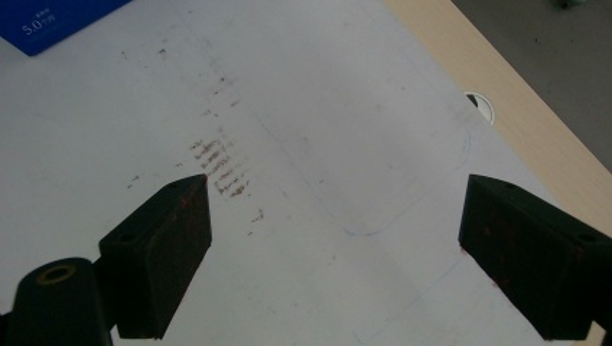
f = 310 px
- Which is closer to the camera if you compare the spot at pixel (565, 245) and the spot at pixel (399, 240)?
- the spot at pixel (565, 245)
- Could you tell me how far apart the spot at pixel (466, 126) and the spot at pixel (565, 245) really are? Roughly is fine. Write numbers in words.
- thirty-three centimetres
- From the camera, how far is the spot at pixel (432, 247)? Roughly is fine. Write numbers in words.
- thirty-three centimetres
